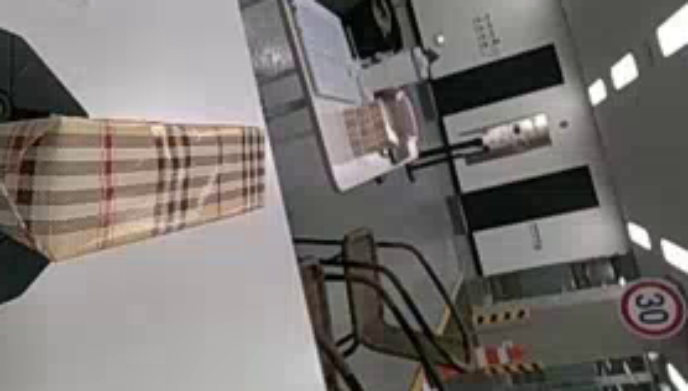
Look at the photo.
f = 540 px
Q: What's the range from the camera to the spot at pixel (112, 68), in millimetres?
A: 354 millimetres.
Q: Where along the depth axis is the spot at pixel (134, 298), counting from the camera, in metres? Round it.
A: 0.33 metres.
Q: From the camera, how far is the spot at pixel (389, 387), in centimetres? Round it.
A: 377 centimetres.
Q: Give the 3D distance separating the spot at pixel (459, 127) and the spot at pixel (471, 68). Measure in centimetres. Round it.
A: 104 centimetres.
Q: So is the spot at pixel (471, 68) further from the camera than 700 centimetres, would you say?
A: Yes.
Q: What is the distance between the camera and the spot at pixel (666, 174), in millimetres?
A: 6108 millimetres.
